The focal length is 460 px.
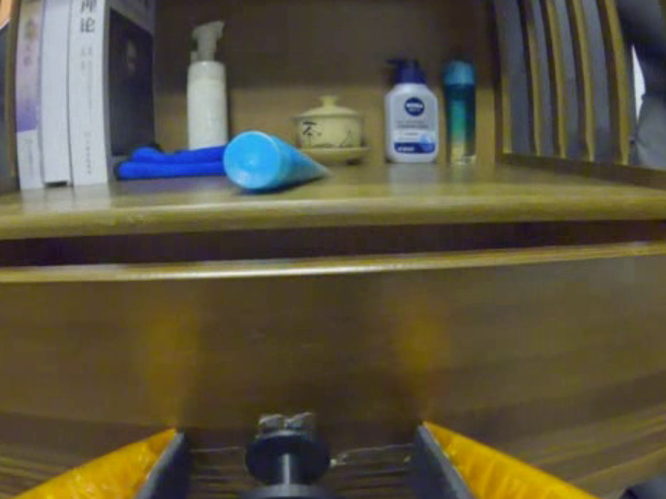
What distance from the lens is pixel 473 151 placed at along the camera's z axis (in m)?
0.520

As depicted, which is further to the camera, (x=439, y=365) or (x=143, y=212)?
(x=143, y=212)

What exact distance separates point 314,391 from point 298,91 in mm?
442

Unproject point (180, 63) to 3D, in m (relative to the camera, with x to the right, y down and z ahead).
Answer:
(-0.174, -0.250, 0.480)

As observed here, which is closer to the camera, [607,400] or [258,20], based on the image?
[607,400]

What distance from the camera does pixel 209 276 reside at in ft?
0.423

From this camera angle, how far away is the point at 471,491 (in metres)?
0.103

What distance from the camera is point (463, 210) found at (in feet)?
0.643

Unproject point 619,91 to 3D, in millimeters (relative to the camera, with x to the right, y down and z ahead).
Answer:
(224, -140, 287)

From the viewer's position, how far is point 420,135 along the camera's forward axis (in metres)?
0.489

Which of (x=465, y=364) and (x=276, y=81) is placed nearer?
(x=465, y=364)

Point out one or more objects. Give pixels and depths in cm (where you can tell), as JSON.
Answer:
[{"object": "countertop", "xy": [376, 197]}, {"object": "teal bottle", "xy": [462, 111], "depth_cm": 50.3}, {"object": "blue cloth", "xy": [176, 163], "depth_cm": 37.7}, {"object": "small lidded ceramic pot", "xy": [331, 130], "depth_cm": 44.4}, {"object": "blue tube", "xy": [269, 163], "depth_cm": 21.4}, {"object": "white pump bottle", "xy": [209, 89], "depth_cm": 45.5}]

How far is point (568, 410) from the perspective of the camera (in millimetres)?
155

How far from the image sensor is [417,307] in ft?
0.451

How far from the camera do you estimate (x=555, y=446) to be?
0.523ft

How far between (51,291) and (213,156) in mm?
279

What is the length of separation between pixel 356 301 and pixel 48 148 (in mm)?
363

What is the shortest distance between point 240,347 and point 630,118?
34.8 cm
